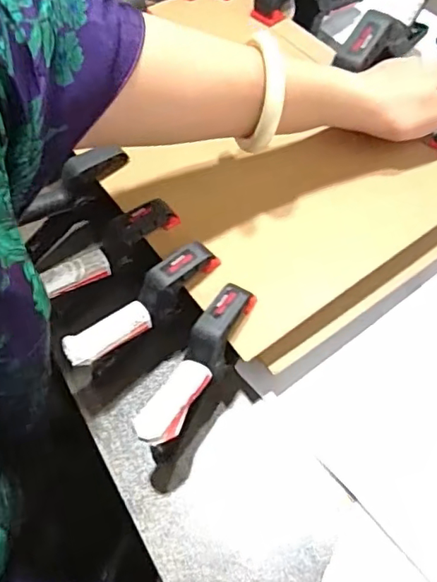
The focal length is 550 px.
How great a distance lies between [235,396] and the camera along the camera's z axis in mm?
392

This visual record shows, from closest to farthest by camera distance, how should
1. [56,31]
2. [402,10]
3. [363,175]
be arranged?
[56,31]
[363,175]
[402,10]

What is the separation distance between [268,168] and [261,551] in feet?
0.91

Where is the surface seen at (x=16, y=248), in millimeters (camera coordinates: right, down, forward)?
(-103, -23, 293)

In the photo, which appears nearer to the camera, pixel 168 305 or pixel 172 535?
pixel 172 535

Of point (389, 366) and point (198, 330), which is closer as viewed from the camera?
point (198, 330)

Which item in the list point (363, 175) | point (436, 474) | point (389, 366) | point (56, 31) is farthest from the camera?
point (363, 175)

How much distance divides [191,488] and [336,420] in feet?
0.34

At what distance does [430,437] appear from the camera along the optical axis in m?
0.36

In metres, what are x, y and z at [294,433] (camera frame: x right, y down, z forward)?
(0.052, 0.095, 0.372)

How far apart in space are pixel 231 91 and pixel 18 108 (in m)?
0.13

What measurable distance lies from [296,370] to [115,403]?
129 millimetres

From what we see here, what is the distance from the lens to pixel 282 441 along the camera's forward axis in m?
0.37

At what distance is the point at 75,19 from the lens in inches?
11.39

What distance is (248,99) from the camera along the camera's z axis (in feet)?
1.14

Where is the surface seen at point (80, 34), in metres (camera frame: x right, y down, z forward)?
(-0.073, -0.137, 0.289)

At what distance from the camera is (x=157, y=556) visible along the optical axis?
0.34 meters

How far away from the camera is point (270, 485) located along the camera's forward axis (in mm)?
356

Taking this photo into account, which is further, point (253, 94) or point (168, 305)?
point (168, 305)

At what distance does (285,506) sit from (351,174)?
0.832 ft

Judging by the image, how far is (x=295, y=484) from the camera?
354 mm

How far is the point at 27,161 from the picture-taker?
289 millimetres

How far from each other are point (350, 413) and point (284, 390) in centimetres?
4.8
